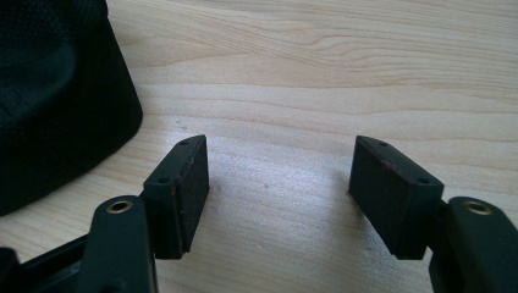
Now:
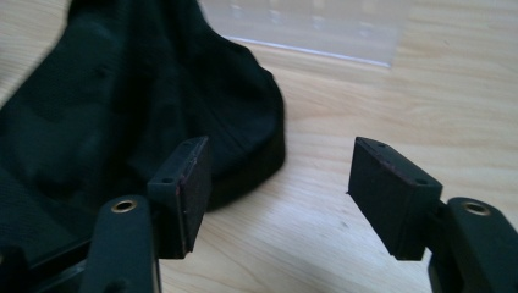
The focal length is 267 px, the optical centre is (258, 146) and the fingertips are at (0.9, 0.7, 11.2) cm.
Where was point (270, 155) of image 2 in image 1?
[109, 119]
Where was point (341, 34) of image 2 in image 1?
out of view
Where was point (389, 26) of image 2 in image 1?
out of view
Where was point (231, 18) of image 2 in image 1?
out of view
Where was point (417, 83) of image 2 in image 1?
[328, 9]
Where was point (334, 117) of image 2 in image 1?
[217, 59]
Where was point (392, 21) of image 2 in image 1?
out of view
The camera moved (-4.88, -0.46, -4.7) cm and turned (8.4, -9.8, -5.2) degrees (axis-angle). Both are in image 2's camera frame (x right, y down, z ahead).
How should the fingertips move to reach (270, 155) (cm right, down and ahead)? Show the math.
Match in image 1: (109, 119)
Lens distortion: small
Without the rotation = (109, 119) rotated by (-8.4, 9.8, 5.2) degrees = (166, 148)
Parallax in x = 166 - 270 = -104 px
Pixels from centre = 166 - 258 = -92 px
Depth = (focal length × move right - pixels from centre × move ahead) / parallax = (267 × (-4.88) - (-92) × (-4.7)) / (-104) = (-1302.96 - 432.4) / (-104) = -1735.36 / (-104) = 16.7 cm
Right of the camera = (x - centre x) × depth / focal length = (270 - 258) × 16.7 / 267 = 0.8 cm
Down from the camera = (y - centre y) × depth / focal length = (155 - 146) × 16.7 / 267 = 0.6 cm
Offset = (right, down, depth) - fingertips = (0.8, 0.6, 16.7) - (0.9, 0.7, 11.2) = (-0.1, -0.1, 5.5) cm
Would closing now pinch that exact spot? no
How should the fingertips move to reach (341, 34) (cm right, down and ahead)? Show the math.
Match in image 1: out of view, so can't triangulate
Depth ≈ 21.9 cm
Right of the camera = (x - centre x) × depth / focal length = (341 - 258) × 21.9 / 267 = 6.8 cm
Down from the camera = (y - centre y) × depth / focal length = (34 - 146) × 21.9 / 267 = -9.2 cm
Offset = (right, down, depth) - fingertips = (6.8, -9.2, 21.9) - (0.9, 0.7, 11.2) = (5.9, -9.9, 10.7) cm
Would closing now pinch that exact spot? no
